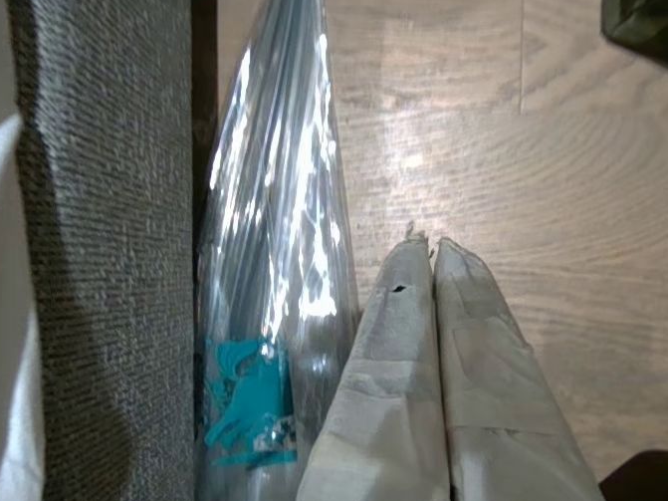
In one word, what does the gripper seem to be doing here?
Reaching
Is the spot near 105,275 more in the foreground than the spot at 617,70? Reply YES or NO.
YES
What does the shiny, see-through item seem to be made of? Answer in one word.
Plastic
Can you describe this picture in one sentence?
Two worn, pale gripper fingers point over a wood-grain surface, next to a shiny clear packet with a teal design and a grey woven fabric item.
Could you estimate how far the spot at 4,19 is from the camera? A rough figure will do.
The camera is 0.25m from the spot at 4,19.
